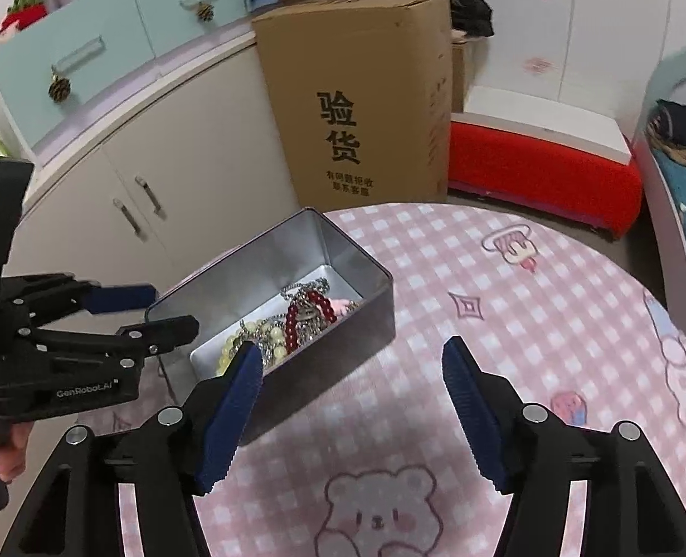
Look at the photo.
Prompt: Find the depth of the surface at (448, 63). (in centimeters)
Response: around 81.3 cm

Prompt: Could you tell me how far apart the surface at (172, 164) and the surface at (115, 276) really are in centimeters?
Response: around 28.6 cm

Prompt: From where this photo was taken, how far away is the surface at (519, 122) in centimeters?
Response: around 98.1 cm

Prompt: Which is farther out, the surface at (172, 164) or the surface at (91, 355)?
Response: the surface at (172, 164)

